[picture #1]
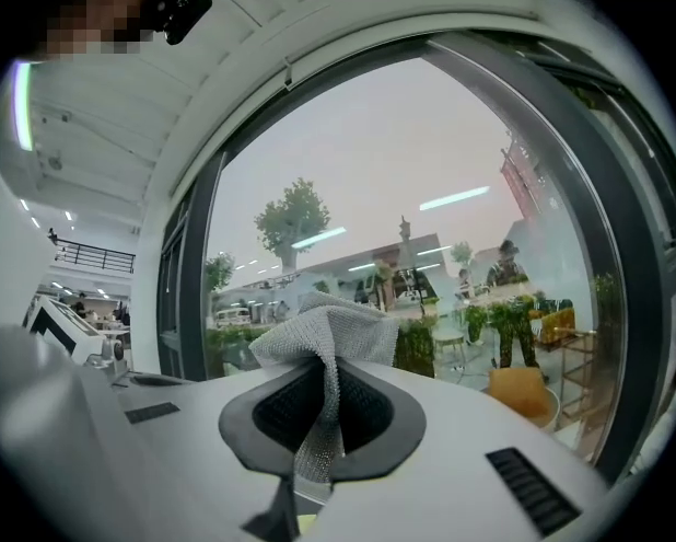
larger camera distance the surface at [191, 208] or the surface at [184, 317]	the surface at [191, 208]
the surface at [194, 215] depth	76.3 cm
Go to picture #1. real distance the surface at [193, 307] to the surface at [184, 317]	7.1 cm
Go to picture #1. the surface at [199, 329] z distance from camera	67.6 cm
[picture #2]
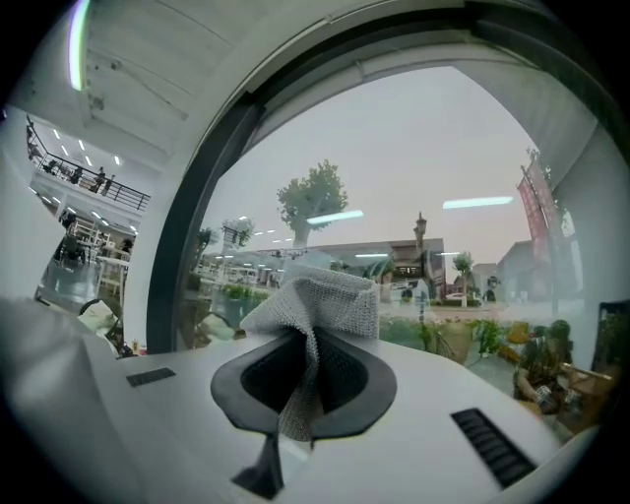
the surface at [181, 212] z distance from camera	53.6 cm
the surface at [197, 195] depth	59.5 cm
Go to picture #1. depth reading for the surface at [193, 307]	68.0 cm
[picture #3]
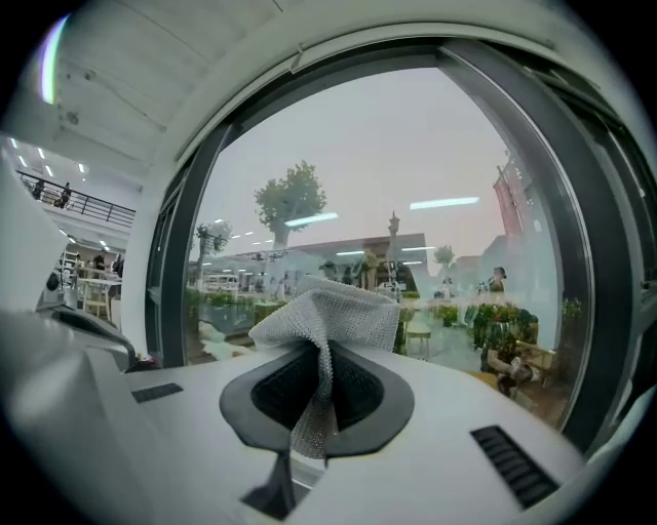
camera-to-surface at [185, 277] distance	70.4 cm
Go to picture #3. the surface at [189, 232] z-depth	73.3 cm
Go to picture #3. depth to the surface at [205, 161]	79.1 cm
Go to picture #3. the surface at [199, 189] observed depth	77.7 cm
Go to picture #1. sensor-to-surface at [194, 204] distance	77.1 cm
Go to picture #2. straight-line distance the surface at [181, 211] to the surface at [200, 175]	21.2 cm
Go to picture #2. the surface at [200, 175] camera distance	59.8 cm
